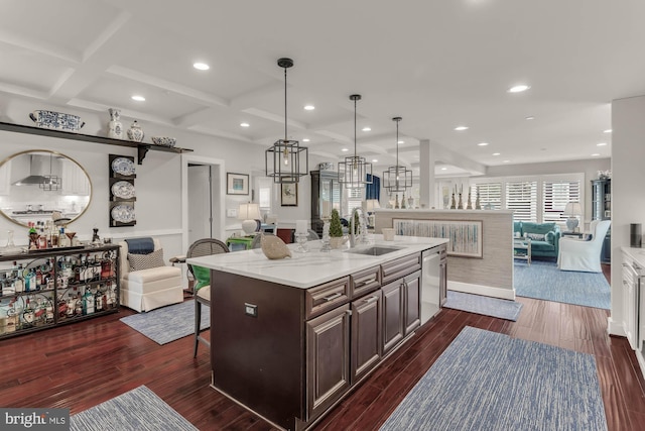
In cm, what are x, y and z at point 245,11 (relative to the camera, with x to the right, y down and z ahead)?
(-47, -124, 202)

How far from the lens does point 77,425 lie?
1965 mm

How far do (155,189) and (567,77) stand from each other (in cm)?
519

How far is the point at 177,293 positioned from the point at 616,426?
438 cm

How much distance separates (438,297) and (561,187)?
7739 millimetres

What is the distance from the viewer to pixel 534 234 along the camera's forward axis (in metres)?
7.92

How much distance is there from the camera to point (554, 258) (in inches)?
293

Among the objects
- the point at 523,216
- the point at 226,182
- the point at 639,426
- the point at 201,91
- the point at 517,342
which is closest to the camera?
the point at 639,426

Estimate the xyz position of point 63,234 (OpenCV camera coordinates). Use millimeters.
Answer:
(-2930, 217, 3756)

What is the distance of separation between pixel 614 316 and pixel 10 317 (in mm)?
6128

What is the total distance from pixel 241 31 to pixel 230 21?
13 centimetres

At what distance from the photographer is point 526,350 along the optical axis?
2.98 meters

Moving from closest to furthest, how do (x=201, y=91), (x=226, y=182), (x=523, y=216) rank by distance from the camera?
(x=201, y=91) → (x=226, y=182) → (x=523, y=216)

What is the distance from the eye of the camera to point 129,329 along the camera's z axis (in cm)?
353

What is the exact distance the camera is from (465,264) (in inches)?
194

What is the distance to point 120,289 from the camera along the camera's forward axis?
4.23 metres

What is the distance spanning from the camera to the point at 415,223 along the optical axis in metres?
5.27

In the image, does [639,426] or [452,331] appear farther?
[452,331]

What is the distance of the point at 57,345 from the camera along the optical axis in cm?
313

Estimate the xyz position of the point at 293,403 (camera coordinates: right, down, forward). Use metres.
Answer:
(-0.16, 1.06, 1.87)

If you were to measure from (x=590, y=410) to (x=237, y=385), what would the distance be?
7.42ft

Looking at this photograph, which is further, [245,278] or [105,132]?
[105,132]
